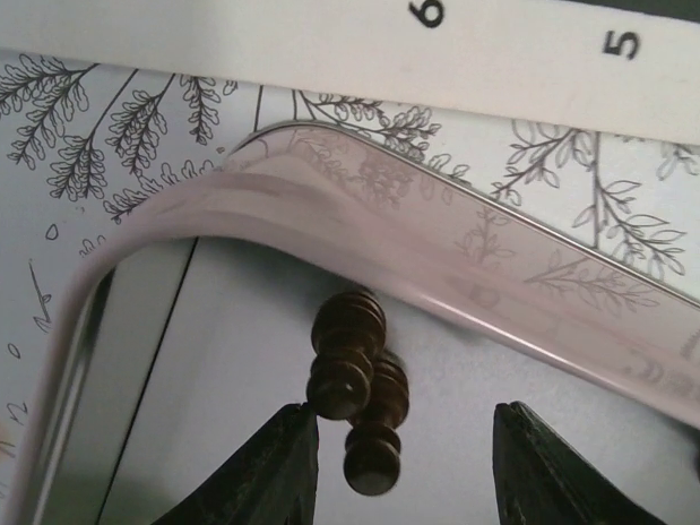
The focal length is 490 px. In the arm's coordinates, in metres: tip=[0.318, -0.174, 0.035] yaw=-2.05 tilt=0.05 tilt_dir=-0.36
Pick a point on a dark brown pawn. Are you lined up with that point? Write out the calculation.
Dark brown pawn: at (373, 446)
Going straight down, the gripper lands at: (403, 400)
Gap right in the image ≈ -0.006 m
Gap up in the image ≈ -0.002 m
Image right, in the arm's axes = (cos(yaw), sin(yaw)) = (cos(-2.05), sin(-2.05)) = (-0.461, -0.887)
Image up, in the arm's axes = (-sin(yaw), cos(yaw)) = (0.887, -0.461)
Move = gap right · image right + gap up · image up = -0.006 · (-0.461, -0.887) + (-0.002) · (0.887, -0.461) = (0.001, 0.006) m
Target = tip + move = (0.318, -0.174) + (0.001, 0.006) = (0.319, -0.168) m
Distance to move = √(0.001² + 0.006²) = 0.006 m
Lined up (within 0.02 m)? 0.006 < 0.02, so yes
